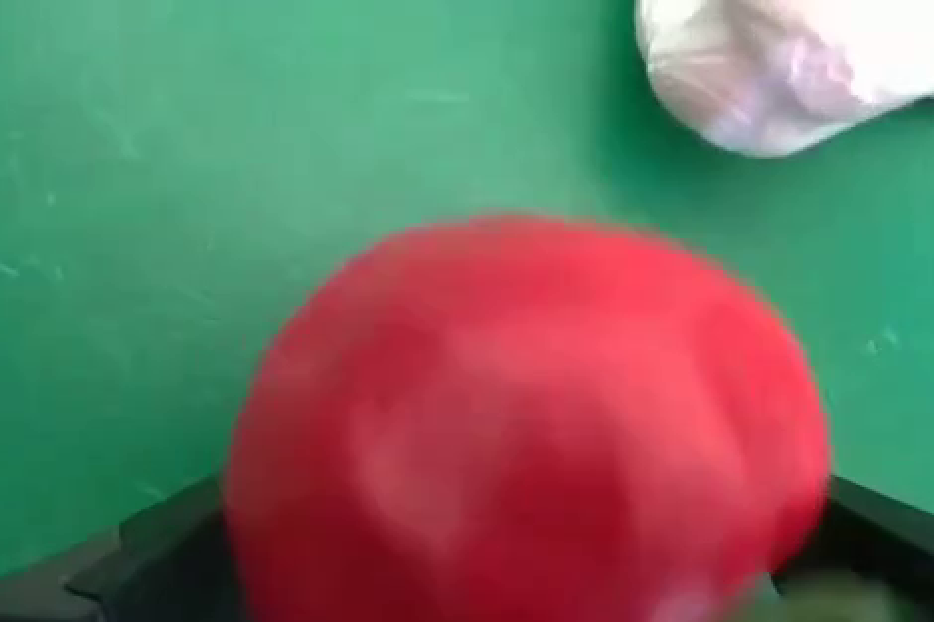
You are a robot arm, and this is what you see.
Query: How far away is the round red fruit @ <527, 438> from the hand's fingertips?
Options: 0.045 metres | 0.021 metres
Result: 0.045 metres
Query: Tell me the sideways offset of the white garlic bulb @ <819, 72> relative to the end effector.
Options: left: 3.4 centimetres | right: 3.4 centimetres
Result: right: 3.4 centimetres
